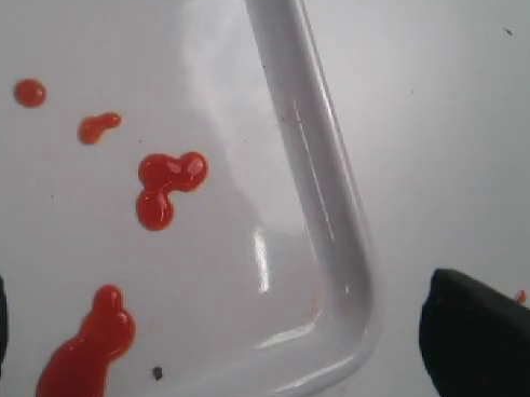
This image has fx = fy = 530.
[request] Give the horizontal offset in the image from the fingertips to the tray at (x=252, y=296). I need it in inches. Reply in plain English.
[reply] To line the gripper up with the tray at (x=252, y=296), it needs to move 0.5 inches right.
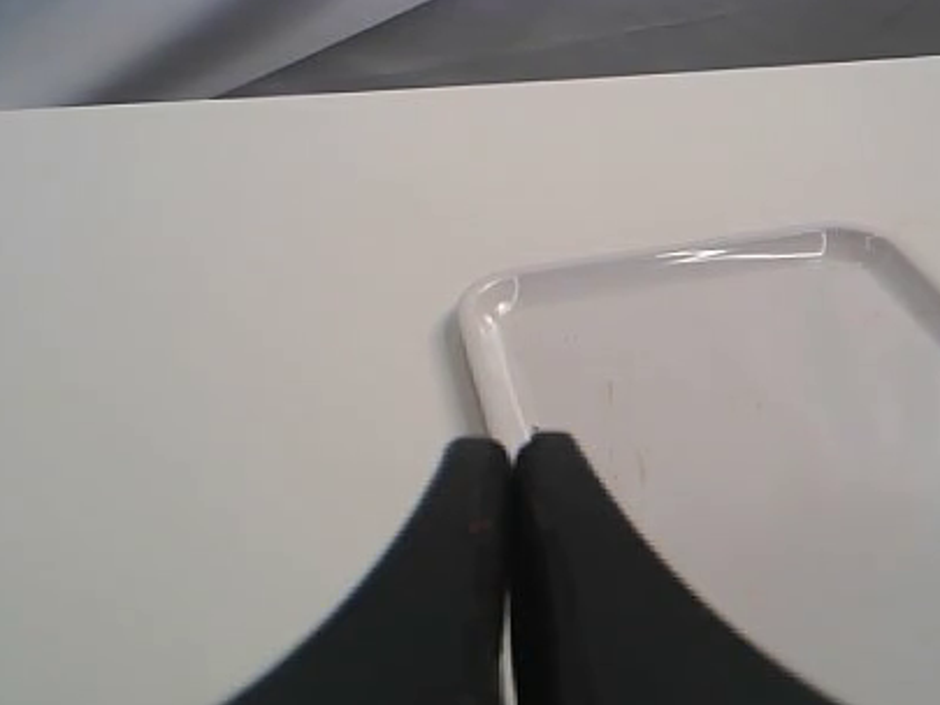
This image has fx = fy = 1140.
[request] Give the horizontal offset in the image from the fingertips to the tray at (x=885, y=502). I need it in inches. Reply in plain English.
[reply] To line the gripper up with the tray at (x=885, y=502), it needs to move 4.8 inches right.
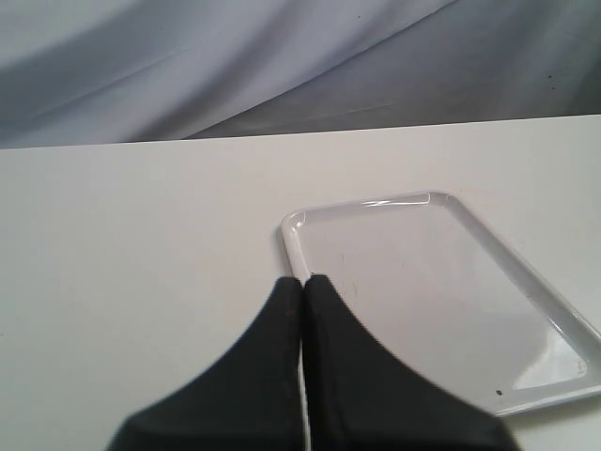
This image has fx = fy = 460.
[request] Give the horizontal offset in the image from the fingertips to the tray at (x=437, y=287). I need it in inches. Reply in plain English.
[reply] To line the gripper up with the tray at (x=437, y=287), it needs to move 4.4 inches right.
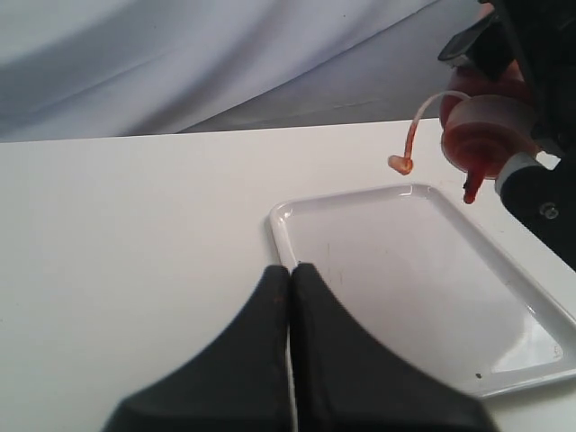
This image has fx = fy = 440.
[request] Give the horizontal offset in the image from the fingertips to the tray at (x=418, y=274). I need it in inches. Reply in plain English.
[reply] To line the gripper up with the tray at (x=418, y=274), it needs to move 4.4 inches right.
